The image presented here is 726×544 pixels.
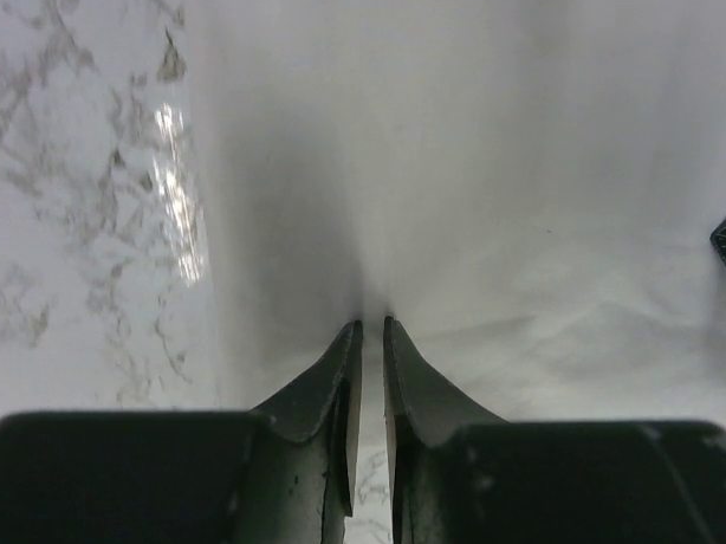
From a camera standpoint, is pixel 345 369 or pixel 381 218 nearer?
pixel 345 369

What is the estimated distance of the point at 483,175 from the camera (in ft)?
0.456

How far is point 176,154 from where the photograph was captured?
0.125 metres

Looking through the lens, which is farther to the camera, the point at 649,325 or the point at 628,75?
the point at 649,325

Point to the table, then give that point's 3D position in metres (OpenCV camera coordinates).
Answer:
[174, 144], at (-0.050, -0.034, 0.124)

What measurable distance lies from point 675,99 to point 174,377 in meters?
0.179

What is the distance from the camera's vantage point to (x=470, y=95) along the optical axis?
0.425 feet

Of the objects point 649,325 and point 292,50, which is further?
point 649,325

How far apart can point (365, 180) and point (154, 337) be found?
81mm

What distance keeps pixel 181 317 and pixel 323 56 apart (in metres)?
0.086

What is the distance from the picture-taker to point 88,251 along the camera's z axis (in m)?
0.131

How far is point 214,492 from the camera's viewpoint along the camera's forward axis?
0.033m

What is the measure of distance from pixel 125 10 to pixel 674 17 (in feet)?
0.480

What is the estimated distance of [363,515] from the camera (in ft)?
0.614

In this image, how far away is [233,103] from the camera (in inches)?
4.82

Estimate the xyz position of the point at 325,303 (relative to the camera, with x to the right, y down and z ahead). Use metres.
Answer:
(-0.012, 0.010, 0.148)

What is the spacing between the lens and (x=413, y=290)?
14.9 cm

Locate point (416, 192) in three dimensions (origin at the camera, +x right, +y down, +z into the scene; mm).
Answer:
(16, -24, 137)

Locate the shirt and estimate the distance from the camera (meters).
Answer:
(523, 131), 0.136 meters
